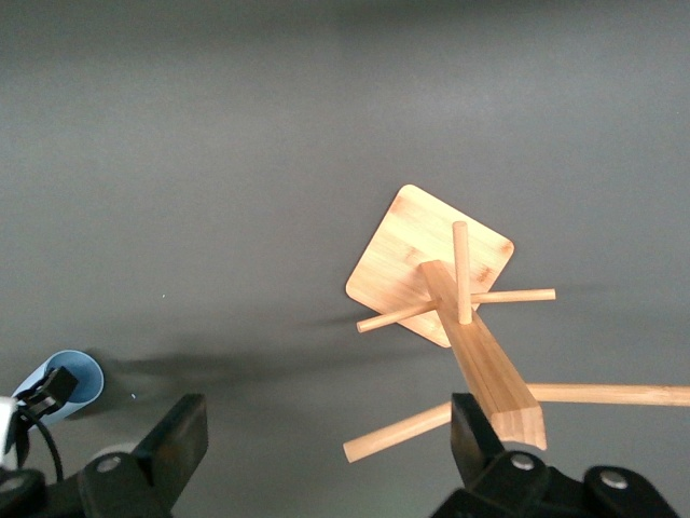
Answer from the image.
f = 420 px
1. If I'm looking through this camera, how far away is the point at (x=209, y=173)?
52.3 centimeters, roughly.
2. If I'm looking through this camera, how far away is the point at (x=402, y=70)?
48.8 centimeters, roughly.
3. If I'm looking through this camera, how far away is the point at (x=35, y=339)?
58.2 centimeters, roughly.
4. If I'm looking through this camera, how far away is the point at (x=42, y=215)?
54.5 centimeters, roughly.
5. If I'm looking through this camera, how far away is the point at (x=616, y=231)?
51.2 centimeters, roughly.
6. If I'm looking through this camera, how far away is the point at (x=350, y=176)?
51.5 centimeters, roughly.
